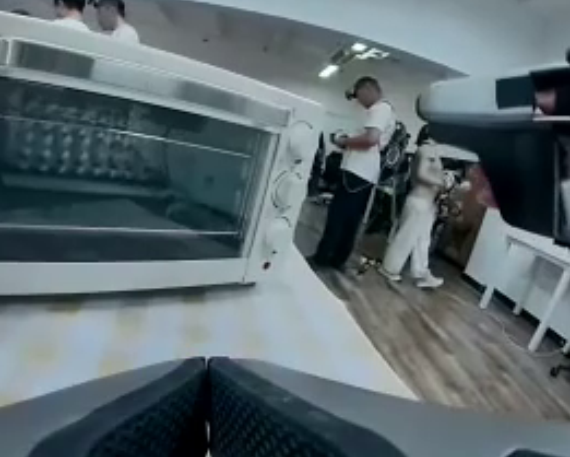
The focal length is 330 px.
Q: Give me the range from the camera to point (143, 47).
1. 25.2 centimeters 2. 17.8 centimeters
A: 1. 25.2 centimeters
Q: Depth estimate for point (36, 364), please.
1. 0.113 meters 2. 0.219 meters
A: 2. 0.219 meters
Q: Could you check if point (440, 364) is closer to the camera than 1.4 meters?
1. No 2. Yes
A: 1. No
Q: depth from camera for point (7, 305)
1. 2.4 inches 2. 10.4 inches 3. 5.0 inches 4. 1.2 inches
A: 2. 10.4 inches
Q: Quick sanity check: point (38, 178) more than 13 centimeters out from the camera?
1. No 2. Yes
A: 2. Yes
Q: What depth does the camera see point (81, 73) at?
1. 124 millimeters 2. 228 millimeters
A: 2. 228 millimeters
